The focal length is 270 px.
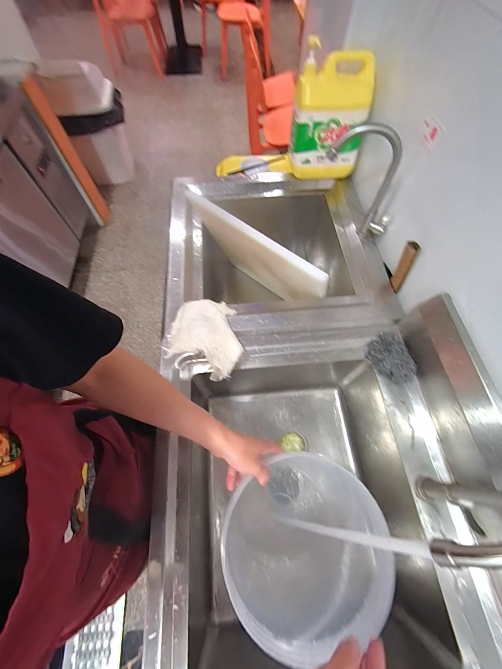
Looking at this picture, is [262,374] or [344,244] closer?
[262,374]

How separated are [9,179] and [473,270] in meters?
1.66

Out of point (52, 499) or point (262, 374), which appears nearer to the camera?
point (52, 499)

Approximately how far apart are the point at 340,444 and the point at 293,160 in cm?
87.4

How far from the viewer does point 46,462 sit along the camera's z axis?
189 mm

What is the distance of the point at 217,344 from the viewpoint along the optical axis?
1.906ft

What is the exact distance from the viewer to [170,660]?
1.280ft

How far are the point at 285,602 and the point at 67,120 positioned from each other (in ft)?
8.38

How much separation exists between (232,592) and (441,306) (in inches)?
23.65

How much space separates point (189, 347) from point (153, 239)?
1.43m

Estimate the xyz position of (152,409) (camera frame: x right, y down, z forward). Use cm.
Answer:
(-13.8, 10.5, 37.2)

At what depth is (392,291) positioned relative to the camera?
0.71 m

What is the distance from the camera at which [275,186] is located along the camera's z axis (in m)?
0.88

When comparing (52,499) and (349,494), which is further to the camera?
(349,494)

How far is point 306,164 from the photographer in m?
0.82

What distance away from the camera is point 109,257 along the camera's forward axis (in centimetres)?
173.7

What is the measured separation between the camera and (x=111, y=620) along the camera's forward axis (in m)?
1.01

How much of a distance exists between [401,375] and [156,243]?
1.69 m

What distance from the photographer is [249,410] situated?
786 mm

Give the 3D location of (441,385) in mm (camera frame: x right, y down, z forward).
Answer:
(398, 106, 556)

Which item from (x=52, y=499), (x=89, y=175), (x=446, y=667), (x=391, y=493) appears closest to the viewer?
(x=52, y=499)

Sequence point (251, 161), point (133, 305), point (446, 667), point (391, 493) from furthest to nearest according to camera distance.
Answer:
point (133, 305) → point (251, 161) → point (391, 493) → point (446, 667)

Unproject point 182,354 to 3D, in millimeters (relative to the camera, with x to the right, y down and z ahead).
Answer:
(-154, 46, 603)
